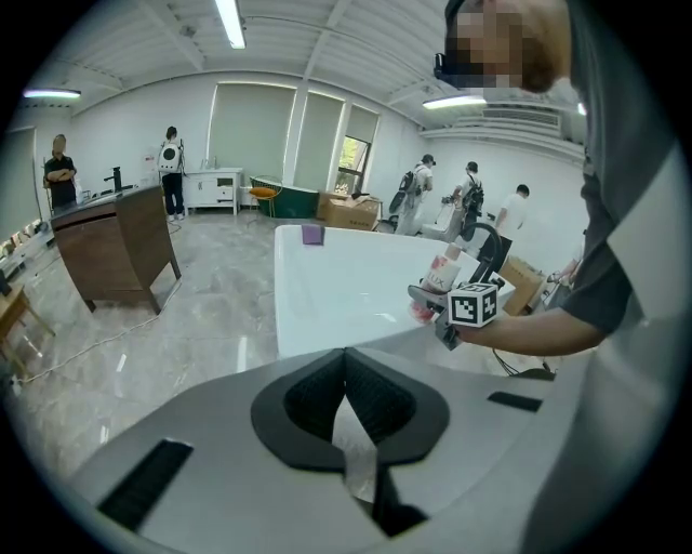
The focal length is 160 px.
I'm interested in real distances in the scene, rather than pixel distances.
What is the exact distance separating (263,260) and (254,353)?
985 millimetres

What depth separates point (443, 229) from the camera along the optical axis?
9.228 ft

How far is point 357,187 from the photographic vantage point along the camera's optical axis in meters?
3.801

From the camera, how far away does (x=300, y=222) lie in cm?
269.3

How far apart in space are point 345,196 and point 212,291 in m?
2.709

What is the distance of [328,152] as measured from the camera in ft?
9.669

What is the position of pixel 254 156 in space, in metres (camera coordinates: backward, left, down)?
(-2.415, 1.720, -2.195)

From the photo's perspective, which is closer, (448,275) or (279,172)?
(448,275)

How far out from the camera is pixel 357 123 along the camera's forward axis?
2.783m

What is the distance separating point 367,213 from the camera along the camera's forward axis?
8.513ft

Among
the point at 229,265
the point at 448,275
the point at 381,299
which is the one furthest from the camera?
the point at 229,265

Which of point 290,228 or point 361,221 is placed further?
point 361,221

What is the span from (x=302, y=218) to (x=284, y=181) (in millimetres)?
894

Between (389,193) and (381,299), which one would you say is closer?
(381,299)

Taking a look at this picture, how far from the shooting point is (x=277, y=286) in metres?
0.416

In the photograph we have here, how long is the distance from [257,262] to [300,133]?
2.742 meters

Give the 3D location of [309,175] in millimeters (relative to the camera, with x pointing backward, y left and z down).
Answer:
(-3094, 781, -2068)

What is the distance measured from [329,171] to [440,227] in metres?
2.623

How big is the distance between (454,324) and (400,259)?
80.2 cm

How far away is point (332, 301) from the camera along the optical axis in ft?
2.979

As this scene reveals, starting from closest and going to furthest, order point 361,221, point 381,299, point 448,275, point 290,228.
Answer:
point 448,275 → point 290,228 → point 381,299 → point 361,221

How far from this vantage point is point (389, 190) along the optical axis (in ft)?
12.736

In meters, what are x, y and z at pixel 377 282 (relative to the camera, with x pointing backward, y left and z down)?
(-1.008, -0.194, 0.057)
